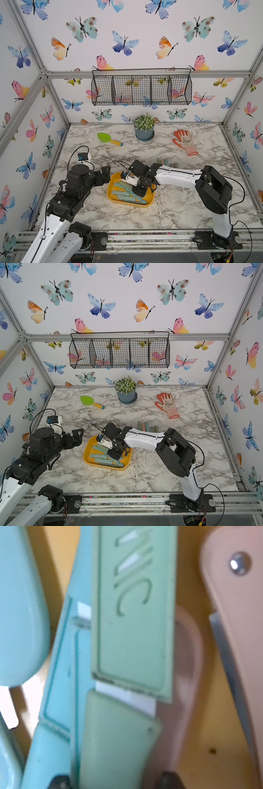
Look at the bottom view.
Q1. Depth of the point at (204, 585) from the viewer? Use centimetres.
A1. 10.0 cm

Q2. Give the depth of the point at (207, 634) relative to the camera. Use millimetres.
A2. 108 mm

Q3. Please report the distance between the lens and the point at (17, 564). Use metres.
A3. 0.093 m

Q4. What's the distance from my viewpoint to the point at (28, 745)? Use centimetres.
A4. 11.6 cm

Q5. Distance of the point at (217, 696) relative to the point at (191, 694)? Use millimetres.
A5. 11 mm

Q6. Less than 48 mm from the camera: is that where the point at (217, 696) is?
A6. no

